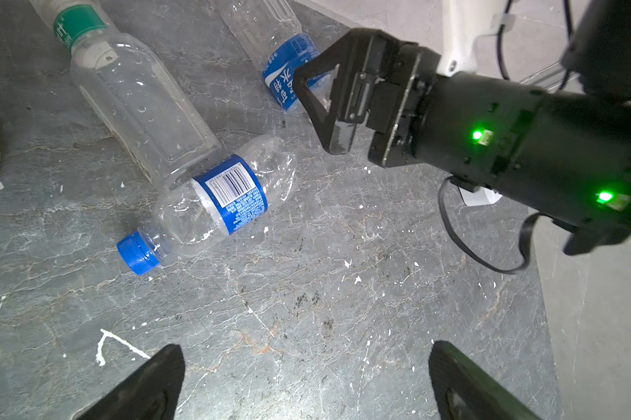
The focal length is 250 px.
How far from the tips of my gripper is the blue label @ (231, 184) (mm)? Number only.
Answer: 150
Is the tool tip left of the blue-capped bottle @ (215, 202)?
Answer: No
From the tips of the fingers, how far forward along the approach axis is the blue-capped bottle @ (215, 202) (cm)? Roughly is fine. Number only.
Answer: 12
